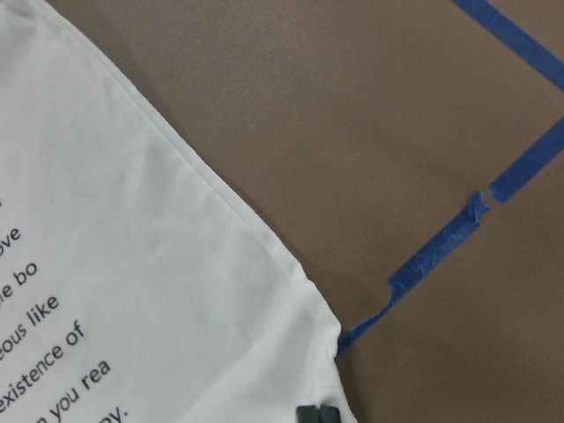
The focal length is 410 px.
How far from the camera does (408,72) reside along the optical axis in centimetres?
19.3

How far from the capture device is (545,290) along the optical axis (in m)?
0.170

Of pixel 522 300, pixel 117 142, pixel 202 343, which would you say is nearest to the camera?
pixel 522 300

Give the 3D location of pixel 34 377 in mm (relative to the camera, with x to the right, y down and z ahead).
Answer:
(-127, 86, 208)

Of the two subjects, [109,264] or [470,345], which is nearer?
[470,345]

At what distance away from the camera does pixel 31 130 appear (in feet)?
0.750

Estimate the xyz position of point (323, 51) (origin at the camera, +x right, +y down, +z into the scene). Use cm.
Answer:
(2.0, -7.9, 20.3)

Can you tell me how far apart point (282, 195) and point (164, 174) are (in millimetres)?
63

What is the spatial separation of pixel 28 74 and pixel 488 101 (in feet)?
0.811

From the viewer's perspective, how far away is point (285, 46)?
0.207 m

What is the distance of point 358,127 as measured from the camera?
194 mm

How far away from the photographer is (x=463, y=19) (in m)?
0.191

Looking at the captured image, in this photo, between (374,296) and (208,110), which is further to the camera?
(208,110)

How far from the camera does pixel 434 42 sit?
19.2cm

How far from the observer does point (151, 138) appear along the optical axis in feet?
0.698

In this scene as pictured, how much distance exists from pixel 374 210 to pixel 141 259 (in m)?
0.118

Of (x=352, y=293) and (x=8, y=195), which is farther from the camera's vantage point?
(x=8, y=195)

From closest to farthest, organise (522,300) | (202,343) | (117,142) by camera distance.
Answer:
(522,300)
(202,343)
(117,142)

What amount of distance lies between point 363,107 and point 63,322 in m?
0.186

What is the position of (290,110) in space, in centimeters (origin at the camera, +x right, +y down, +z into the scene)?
(0.4, -4.9, 20.2)

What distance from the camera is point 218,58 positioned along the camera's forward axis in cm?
21.4

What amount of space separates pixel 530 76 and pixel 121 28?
211 mm

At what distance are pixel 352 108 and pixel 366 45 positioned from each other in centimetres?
3.3
